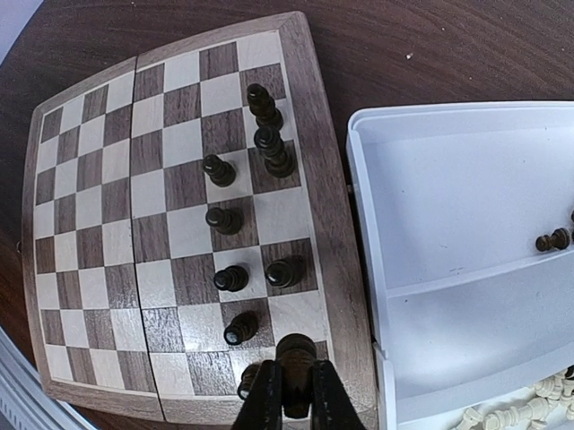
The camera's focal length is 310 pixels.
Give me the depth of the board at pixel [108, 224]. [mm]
193 millimetres, roughly.

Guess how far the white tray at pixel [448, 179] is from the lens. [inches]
Close to 7.5 inches.

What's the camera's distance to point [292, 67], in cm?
19.5 centimetres from the camera.

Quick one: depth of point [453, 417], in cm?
I'd estimate 15.8 centimetres.

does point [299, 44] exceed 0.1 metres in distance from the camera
Yes

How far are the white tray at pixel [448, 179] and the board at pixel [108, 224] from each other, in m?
I'd say 0.243 metres.

